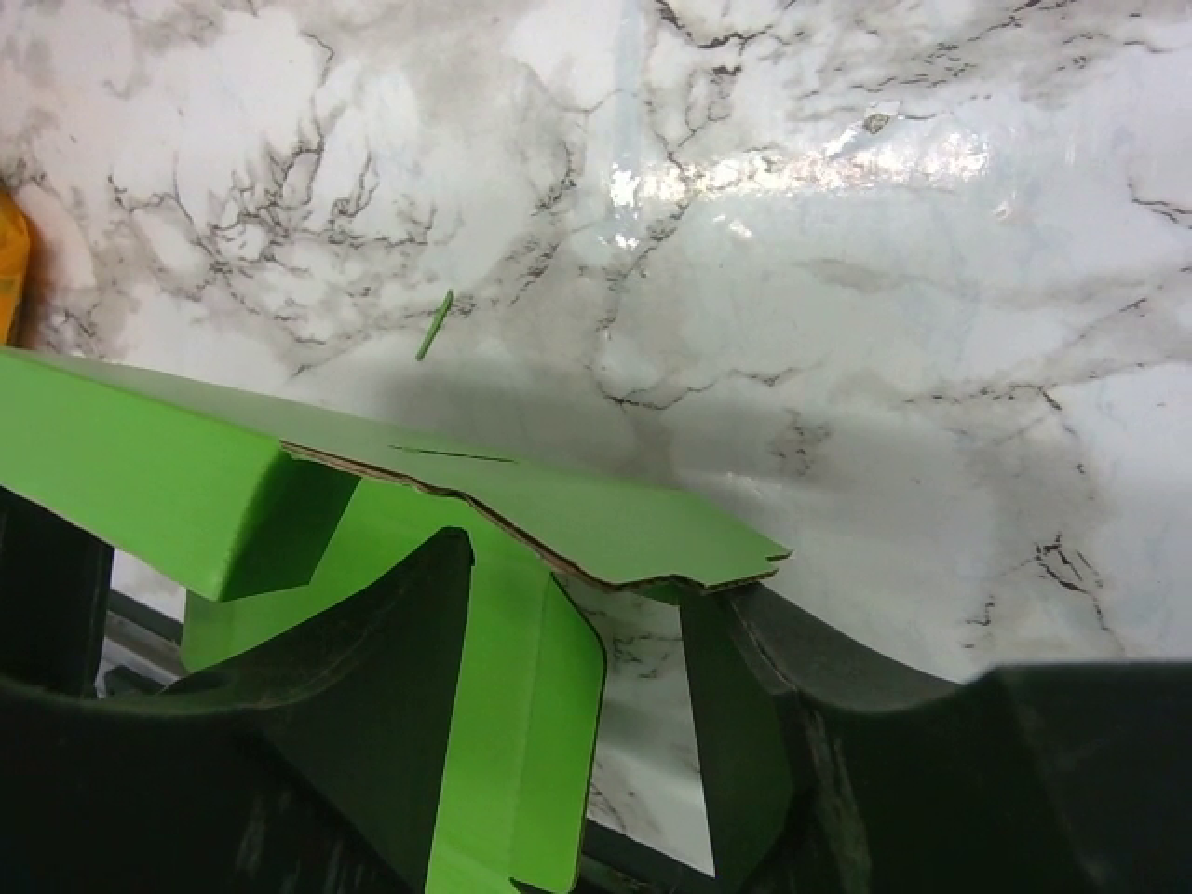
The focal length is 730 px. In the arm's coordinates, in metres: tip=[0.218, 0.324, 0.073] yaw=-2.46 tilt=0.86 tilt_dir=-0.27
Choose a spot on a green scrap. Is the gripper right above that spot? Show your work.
Green scrap: at (440, 315)
Where the gripper would land: (699, 485)
Error right in the image ≈ -0.089 m
Error up in the image ≈ 0.044 m
Image right, in the arm's axes = (cos(yaw), sin(yaw)) = (cos(-2.46), sin(-2.46)) = (-0.777, -0.630)
Image up, in the arm's axes = (-sin(yaw), cos(yaw)) = (0.630, -0.777)
Move = error right · image right + error up · image up = -0.089 · (-0.777, -0.630) + 0.044 · (0.630, -0.777) = (0.097, 0.022) m
New position = tip + move = (0.218, 0.324) + (0.097, 0.022) = (0.315, 0.346) m
Distance to move = √(0.097² + 0.022²) = 0.099 m
Lined up (within 0.02 m)? 0.099 ≥ 0.02, so no
